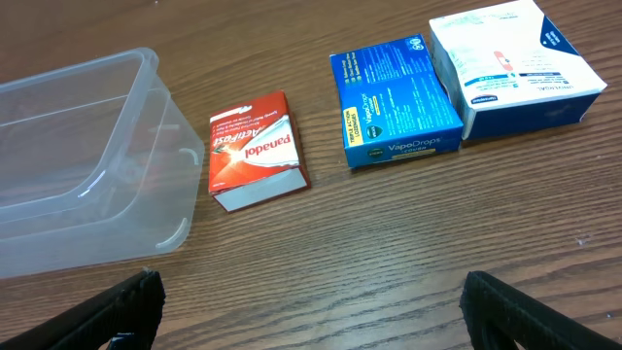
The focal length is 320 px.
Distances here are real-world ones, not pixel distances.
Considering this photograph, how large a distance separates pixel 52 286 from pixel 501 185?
35.1 cm

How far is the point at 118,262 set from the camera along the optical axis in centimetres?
25.1

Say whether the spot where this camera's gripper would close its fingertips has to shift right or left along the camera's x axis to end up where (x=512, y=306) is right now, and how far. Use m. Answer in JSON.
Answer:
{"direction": "right", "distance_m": 0.046}

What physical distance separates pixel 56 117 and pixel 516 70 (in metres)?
0.37

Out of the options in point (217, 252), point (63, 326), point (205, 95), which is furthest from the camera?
point (205, 95)

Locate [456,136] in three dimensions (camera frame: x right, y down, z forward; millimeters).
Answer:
(102, -25, 216)

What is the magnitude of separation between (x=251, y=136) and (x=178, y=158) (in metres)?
0.06

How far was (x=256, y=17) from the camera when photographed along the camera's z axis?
1.375ft

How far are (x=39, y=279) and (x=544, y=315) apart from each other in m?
0.34

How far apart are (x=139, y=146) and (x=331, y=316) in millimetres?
159

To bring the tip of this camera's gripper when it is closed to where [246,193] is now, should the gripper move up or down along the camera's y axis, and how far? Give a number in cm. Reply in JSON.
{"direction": "up", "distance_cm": 2.0}

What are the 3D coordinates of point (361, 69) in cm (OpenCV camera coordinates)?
(4.3, -8.6, 25.9)

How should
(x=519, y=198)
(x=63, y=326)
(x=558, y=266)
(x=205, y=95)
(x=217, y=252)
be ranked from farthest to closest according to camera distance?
(x=205, y=95), (x=217, y=252), (x=519, y=198), (x=558, y=266), (x=63, y=326)

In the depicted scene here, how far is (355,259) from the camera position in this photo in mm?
207

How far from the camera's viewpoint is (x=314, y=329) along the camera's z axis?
0.620 ft

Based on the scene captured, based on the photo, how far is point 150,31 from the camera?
0.48 m

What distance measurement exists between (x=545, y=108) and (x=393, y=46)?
0.12m

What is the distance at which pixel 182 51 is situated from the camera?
419 millimetres

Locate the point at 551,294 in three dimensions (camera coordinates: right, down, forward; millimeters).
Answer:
(132, 65, 169)

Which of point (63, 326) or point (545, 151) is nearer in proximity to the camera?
point (63, 326)

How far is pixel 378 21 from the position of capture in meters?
0.35

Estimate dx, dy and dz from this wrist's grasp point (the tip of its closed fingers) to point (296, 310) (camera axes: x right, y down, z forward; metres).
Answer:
(-0.007, 0.051, 0.103)

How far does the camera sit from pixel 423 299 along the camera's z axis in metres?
0.18

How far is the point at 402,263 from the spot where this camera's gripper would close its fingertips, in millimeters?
120

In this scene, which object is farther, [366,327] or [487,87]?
[487,87]

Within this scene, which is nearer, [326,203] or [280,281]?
[280,281]

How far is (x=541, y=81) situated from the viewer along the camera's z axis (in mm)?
201
